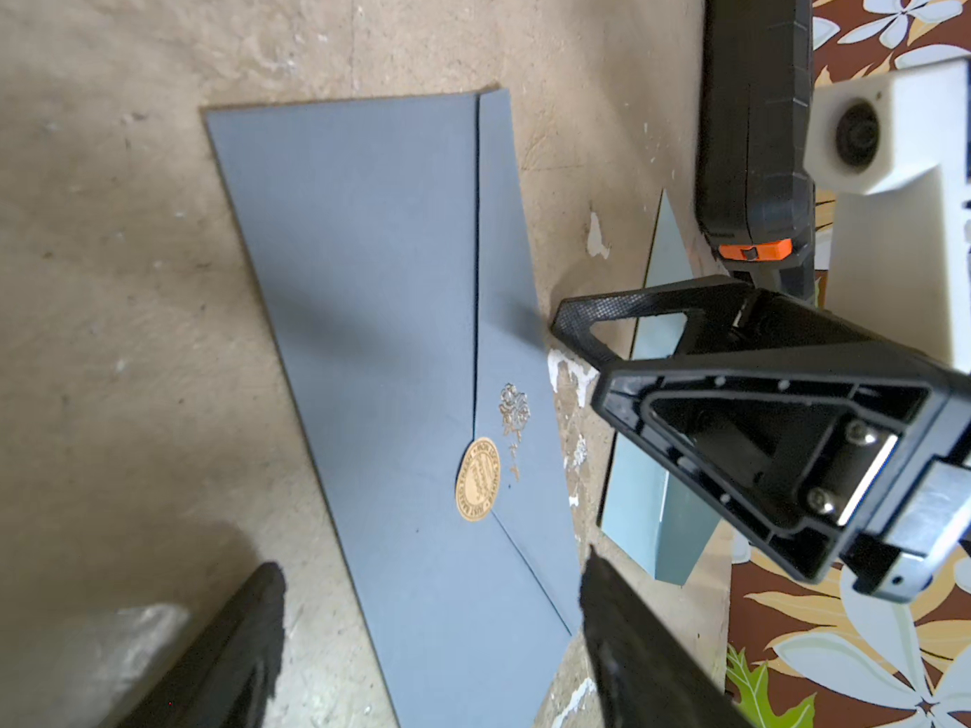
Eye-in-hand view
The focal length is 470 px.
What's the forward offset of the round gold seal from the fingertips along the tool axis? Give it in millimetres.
57 mm
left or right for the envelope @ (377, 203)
left
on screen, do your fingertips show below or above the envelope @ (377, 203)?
below
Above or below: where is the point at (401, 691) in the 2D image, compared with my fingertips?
below
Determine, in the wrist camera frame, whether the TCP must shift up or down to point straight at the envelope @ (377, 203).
up
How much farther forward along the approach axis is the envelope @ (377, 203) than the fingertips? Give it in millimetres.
58 mm
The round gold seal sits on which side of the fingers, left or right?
right
